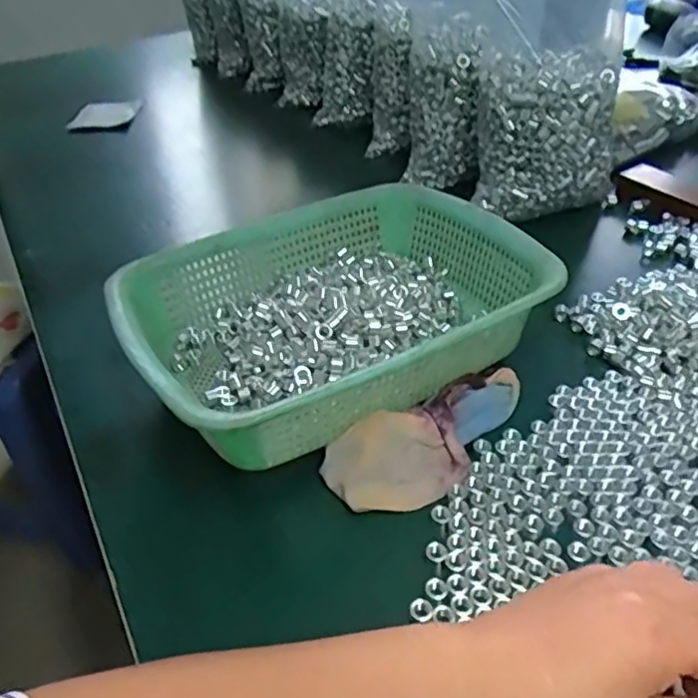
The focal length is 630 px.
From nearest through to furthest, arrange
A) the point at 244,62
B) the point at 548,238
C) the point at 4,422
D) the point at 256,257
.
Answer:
the point at 256,257, the point at 548,238, the point at 244,62, the point at 4,422

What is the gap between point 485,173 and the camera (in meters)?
0.634

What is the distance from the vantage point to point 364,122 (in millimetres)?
847

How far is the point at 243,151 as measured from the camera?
1.136m

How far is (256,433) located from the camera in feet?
1.178

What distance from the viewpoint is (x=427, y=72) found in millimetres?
652

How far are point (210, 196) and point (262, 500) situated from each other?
91.6 cm

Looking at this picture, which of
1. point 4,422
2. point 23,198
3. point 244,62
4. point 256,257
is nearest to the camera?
point 256,257

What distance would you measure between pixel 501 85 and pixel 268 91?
49.6 centimetres

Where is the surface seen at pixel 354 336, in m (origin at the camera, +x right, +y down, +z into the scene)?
(0.004, -0.009, 0.462)

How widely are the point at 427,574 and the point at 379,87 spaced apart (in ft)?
1.978

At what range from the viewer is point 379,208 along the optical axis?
0.565 m

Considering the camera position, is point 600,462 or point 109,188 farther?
point 109,188

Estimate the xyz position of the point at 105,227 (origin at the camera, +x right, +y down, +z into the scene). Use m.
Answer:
(-0.396, -0.197, 1.022)

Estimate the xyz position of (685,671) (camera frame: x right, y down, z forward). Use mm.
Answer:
(132, 127, 248)

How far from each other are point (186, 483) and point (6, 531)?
1111 mm

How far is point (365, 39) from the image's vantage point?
0.768 meters

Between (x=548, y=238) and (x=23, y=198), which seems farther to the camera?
(x=23, y=198)

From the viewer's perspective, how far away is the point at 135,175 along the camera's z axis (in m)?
1.012

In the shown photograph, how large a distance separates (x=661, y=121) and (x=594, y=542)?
1.971 ft

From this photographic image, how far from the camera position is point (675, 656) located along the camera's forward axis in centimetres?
24.6

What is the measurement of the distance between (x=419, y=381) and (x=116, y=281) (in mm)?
240
